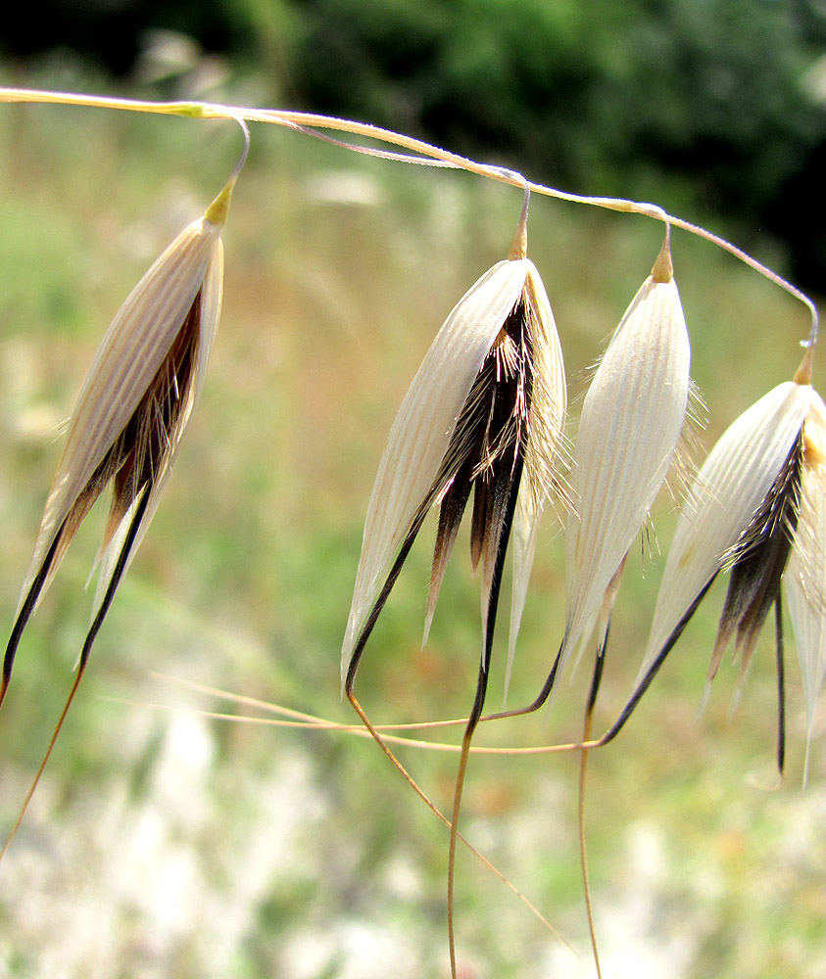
Can you measure the pale spikelet husk near (442,416) to the drooping spikelet near (470,446) (m)?
0.003 m.
Estimate the physical length of the pale spikelet husk near (442,416) from the picture. (in m)
0.024 m.
How long is it, the drooping spikelet near (470,446) (m)?
0.026 m.
What's the camera's distance to the drooping spikelet near (470,446) (m)?
0.061 m.
